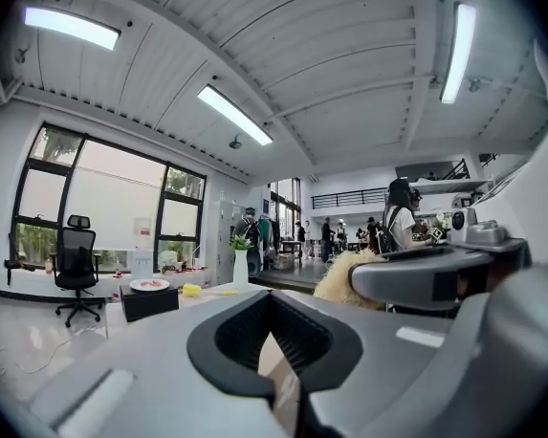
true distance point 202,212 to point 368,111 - 3.65 metres
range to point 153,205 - 2.18 metres
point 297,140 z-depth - 2.32 metres
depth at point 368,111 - 1.65 metres
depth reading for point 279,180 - 3.65 metres
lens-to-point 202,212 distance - 3.03 metres
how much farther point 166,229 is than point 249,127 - 0.70 metres
